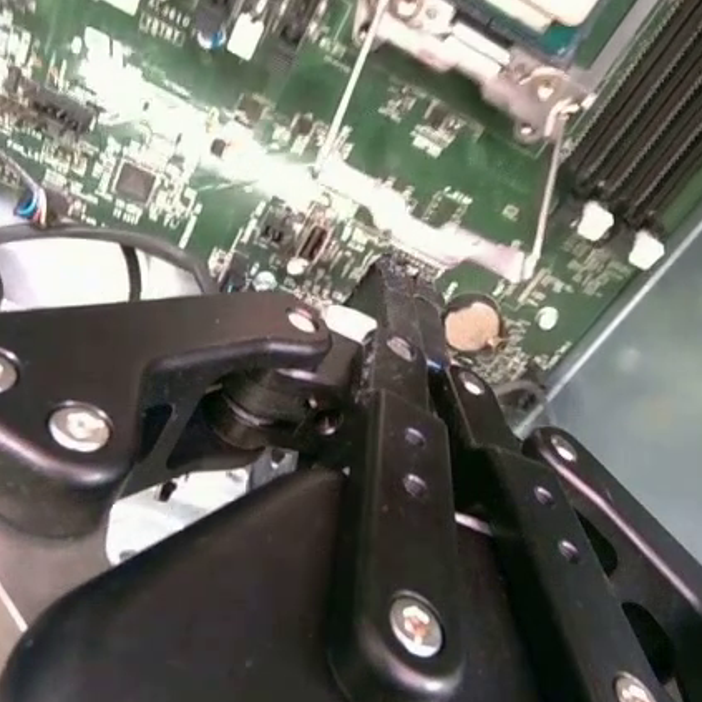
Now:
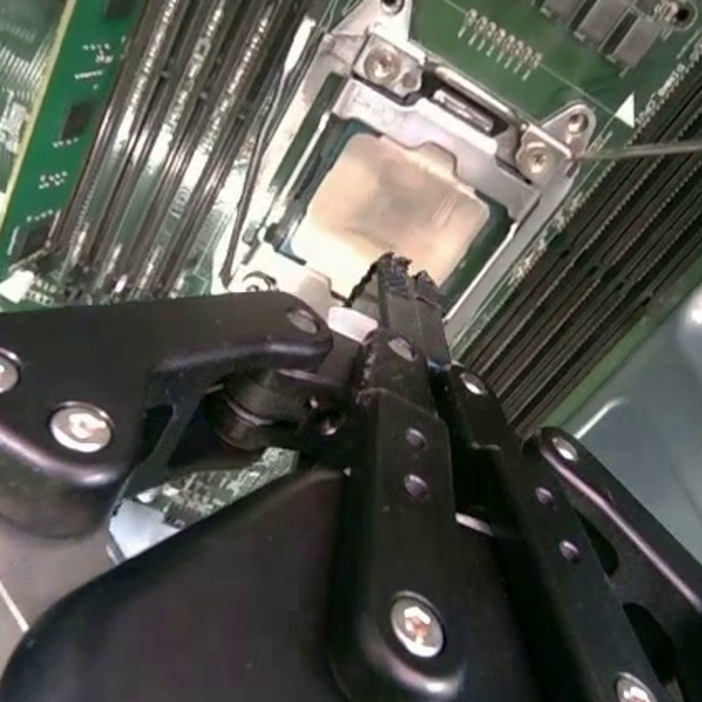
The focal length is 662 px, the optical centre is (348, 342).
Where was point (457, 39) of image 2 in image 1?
out of view
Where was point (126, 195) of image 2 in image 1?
out of view
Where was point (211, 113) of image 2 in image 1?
out of view
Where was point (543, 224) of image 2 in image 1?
out of view
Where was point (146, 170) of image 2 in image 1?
out of view
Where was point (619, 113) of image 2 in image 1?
out of view
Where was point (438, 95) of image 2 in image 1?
out of view
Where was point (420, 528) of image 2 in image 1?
on the gripper
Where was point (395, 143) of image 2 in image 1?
out of view
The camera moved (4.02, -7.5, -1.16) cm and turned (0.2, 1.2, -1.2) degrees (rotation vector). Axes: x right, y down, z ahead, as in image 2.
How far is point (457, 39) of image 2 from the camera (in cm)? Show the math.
Same point in image 1: out of view, so can't triangulate
Estimated depth ≈ 15.7 cm
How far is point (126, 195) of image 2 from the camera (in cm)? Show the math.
Same point in image 1: out of view, so can't triangulate
Estimated depth ≈ 17.6 cm
